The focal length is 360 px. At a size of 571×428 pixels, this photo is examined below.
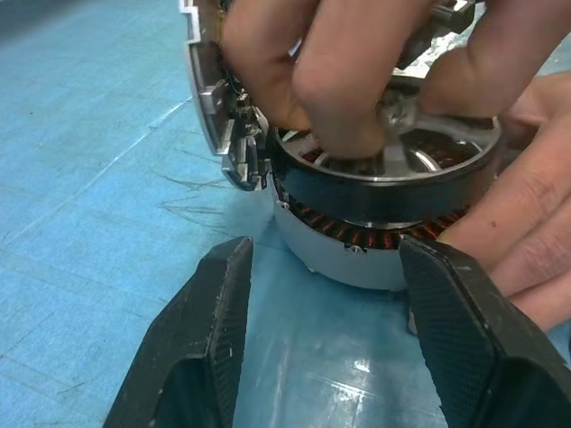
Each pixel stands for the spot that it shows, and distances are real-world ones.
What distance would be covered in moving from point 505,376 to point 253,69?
0.286 ft

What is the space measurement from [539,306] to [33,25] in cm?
54.9

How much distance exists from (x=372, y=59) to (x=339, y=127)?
0.74 inches

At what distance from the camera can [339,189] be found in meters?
0.112

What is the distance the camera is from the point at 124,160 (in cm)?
22.1

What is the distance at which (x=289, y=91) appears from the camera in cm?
9.9

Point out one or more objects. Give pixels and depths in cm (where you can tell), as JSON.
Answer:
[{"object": "spoked rotor", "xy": [396, 172]}, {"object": "motor housing", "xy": [359, 254], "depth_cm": 12.3}, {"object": "lid", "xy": [219, 124], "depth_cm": 9.5}]

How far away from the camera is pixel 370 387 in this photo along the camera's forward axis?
12.3cm

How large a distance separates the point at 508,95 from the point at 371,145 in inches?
1.44

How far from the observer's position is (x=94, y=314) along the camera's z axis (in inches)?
5.93

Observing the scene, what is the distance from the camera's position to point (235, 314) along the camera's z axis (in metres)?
0.081

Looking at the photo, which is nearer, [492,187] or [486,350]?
[486,350]

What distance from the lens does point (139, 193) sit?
20.0cm

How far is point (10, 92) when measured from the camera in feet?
0.991

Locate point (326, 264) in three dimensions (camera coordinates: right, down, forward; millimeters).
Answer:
(16, 19, 136)

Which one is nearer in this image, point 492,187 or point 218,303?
point 218,303

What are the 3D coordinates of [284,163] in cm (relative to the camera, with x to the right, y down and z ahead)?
(0.0, -1.7, 11.8)

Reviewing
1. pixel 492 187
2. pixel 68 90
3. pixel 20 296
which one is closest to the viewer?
pixel 492 187
